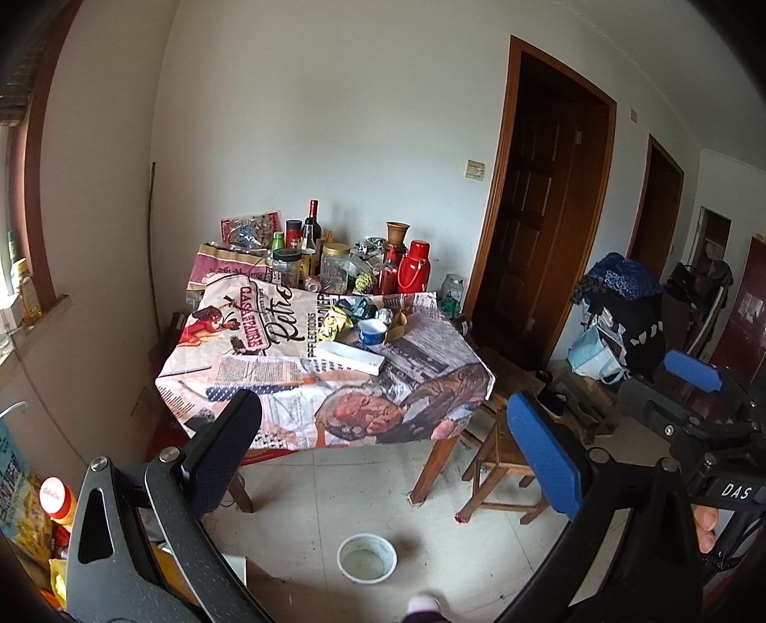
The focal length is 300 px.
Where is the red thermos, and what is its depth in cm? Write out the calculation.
Location: (415, 273)
Opposite edges: (413, 240), (413, 293)
Apparent span = 293 - 240 = 53 px
Physical span ≈ 17.8 cm
Distance = focal length · physical span / apparent span = 300 · 17.8 / 53 = 100.8 cm
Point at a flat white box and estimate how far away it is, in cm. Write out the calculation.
Location: (349, 357)
Opposite edges: (316, 347), (382, 366)
Apparent span = √((382 - 316)² + (366 - 347)²) = 69 px
Physical span ≈ 16.1 cm
Distance = focal length · physical span / apparent span = 300 · 16.1 / 69 = 70.0 cm
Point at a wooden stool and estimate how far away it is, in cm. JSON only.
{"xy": [498, 455], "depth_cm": 80.5}
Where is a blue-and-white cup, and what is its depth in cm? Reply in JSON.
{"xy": [372, 331], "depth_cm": 75.1}
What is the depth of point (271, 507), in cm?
91.7
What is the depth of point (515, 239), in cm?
211.1
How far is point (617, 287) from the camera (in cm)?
142.8
